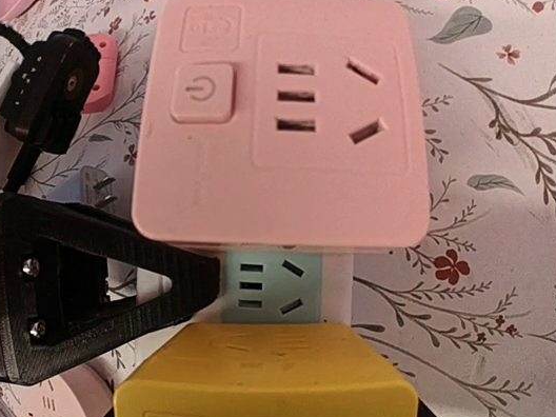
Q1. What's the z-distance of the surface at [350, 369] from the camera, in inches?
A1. 2.7 in from the camera.

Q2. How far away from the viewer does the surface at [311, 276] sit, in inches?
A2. 4.7 in, roughly.

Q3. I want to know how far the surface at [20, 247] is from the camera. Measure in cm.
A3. Looks like 9.4 cm.

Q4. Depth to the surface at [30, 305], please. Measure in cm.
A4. Roughly 9.5 cm.

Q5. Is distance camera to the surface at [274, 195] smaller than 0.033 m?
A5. no

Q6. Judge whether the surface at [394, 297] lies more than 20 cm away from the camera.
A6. no

